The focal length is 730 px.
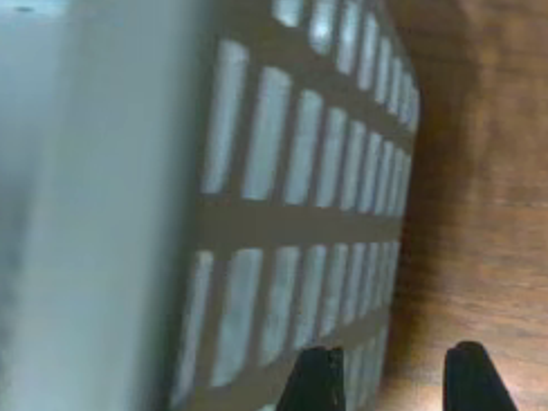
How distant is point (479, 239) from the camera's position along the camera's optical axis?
1.093 feet

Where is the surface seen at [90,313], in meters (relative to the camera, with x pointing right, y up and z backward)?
(-0.019, -0.011, -0.082)

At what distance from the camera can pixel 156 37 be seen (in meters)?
0.082

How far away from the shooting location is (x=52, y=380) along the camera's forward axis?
8.4 centimetres

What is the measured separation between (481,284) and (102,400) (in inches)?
10.84

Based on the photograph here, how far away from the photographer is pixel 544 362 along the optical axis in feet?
1.042

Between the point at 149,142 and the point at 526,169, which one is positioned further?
the point at 526,169

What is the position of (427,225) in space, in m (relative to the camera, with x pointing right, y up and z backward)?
(0.074, -0.010, -0.343)

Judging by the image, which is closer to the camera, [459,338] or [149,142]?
[149,142]

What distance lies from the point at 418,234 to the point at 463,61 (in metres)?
0.087

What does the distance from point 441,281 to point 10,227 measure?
224 mm

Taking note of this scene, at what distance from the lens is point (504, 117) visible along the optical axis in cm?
33.1

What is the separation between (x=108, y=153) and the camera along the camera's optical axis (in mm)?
83

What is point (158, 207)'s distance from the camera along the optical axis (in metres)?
0.081

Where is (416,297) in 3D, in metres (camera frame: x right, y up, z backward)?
(0.068, -0.044, -0.344)

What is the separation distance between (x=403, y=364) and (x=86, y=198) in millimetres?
284

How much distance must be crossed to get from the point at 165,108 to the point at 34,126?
344 millimetres

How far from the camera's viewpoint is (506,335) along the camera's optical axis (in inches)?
12.80

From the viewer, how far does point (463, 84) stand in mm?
341
